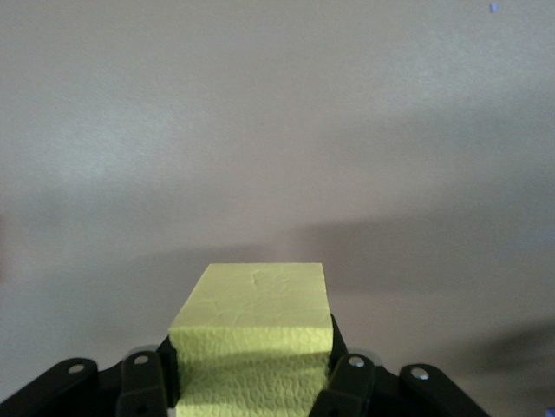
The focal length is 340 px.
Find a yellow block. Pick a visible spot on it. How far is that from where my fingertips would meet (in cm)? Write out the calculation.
Where the fingertips would meet: at (259, 339), depth ≈ 16.4 cm
Yellow block: at (251, 334), depth ≈ 12.1 cm
Forward = object depth - fingertip depth = 12.1 - 16.4 = -4.3 cm
Right of the fingertips ≈ 0.0 cm
Down from the fingertips ≈ -1.8 cm
Straight-line distance = √(forward² + right² + down²) = √((-4.3)² + 0.0² + (-1.8)²) = 4.7 cm
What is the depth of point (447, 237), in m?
0.264
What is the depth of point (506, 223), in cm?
25.9
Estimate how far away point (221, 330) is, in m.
0.121
